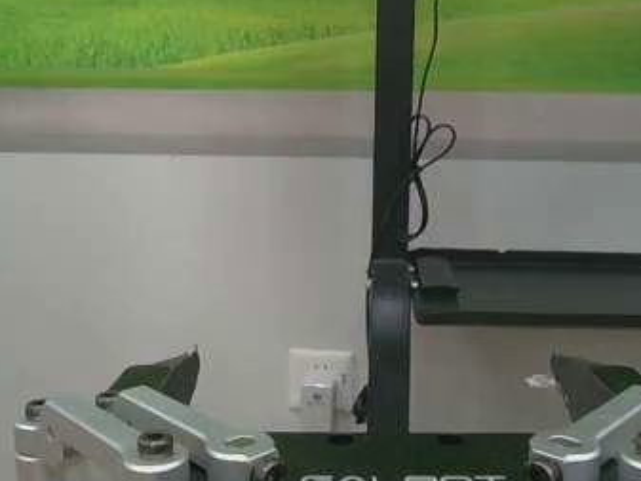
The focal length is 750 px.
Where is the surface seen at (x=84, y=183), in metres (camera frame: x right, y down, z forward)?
(-0.313, -0.077, 0.995)

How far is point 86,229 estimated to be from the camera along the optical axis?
100.8 cm

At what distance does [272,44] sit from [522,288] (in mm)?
441

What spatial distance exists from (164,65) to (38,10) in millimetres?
180

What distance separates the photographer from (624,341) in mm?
960

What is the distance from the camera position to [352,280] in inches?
38.69

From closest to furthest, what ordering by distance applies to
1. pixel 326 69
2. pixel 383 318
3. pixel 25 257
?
pixel 383 318
pixel 326 69
pixel 25 257

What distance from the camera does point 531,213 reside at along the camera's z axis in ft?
3.086

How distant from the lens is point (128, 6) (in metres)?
0.941

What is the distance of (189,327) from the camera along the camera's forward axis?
3.346 feet

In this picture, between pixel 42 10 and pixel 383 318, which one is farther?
pixel 42 10

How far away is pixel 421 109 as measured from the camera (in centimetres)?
91.6

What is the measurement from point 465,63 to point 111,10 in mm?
456

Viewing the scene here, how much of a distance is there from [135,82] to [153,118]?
0.051 metres

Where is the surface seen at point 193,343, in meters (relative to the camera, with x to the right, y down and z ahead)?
(-0.172, 0.138, 1.025)

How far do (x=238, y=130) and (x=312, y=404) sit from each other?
36.9cm

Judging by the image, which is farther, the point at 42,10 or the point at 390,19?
the point at 42,10

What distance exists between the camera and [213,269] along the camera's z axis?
3.280 ft

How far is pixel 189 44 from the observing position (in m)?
0.943

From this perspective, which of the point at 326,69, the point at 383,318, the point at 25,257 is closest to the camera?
the point at 383,318

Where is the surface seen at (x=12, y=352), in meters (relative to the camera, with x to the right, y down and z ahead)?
(-0.429, 0.155, 1.056)

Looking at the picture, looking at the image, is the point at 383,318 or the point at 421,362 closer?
the point at 383,318

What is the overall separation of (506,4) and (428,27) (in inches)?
3.89
